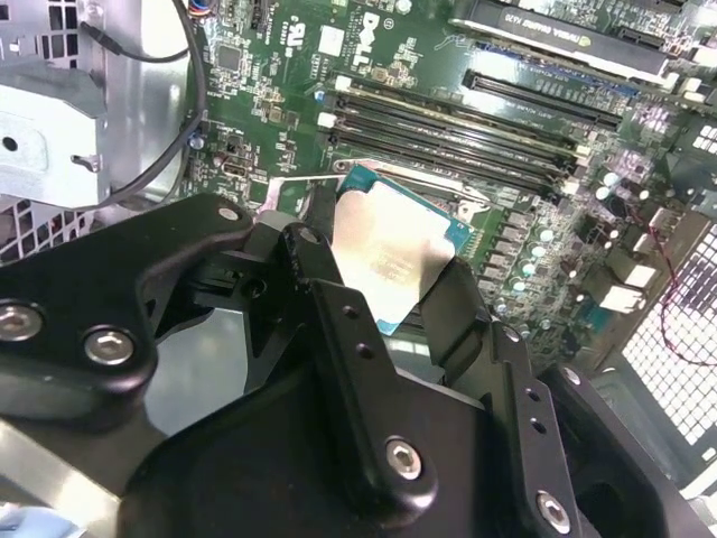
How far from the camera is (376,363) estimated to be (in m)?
0.077

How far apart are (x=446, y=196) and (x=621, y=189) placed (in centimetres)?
11.1

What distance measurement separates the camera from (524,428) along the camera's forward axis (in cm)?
8.2

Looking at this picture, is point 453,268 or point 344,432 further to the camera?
point 453,268

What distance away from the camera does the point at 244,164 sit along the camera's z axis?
0.275 meters

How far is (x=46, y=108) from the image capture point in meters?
0.180

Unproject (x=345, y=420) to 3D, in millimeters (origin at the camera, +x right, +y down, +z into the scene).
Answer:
(-2, 23, 65)

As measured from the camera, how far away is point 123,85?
267 mm

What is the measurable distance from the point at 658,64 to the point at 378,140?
0.459ft

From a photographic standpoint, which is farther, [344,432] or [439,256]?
[439,256]

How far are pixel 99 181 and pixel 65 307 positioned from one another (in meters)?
0.161

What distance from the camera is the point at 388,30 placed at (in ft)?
0.779

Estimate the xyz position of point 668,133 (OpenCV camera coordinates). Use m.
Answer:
(0.186, -0.079, 0.262)

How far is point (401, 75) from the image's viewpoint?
249 millimetres

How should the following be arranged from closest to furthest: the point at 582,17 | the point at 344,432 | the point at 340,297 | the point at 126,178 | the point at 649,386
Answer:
the point at 344,432
the point at 340,297
the point at 582,17
the point at 649,386
the point at 126,178

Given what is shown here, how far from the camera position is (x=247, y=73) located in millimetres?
249

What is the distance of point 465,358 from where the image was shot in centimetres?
12.2

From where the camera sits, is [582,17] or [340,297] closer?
[340,297]

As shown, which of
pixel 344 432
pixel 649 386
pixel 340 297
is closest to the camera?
pixel 344 432

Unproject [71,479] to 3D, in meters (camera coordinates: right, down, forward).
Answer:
(-0.036, 0.027, 0.055)

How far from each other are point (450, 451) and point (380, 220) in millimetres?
80

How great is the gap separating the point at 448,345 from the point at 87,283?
97 millimetres

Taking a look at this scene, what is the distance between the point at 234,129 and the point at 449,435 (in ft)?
0.770
